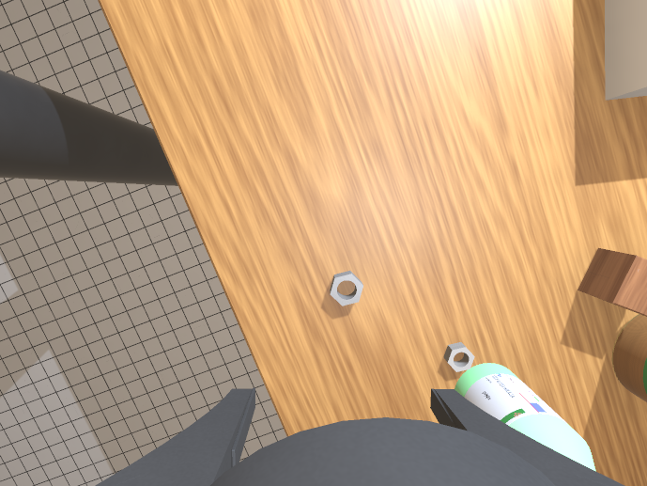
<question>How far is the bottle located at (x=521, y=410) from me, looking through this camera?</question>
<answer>0.199 m</answer>
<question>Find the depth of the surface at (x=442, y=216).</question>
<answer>0.237 m</answer>
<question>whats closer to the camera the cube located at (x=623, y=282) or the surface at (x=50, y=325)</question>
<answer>the cube located at (x=623, y=282)</answer>
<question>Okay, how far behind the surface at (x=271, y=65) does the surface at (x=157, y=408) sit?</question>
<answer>0.736 m</answer>
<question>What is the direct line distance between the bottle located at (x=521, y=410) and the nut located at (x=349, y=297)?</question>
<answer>0.113 m</answer>
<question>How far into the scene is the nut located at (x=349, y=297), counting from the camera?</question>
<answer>0.237 m</answer>
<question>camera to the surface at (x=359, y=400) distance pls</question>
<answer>0.255 m</answer>
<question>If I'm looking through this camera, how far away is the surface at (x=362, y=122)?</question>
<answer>0.229 m</answer>
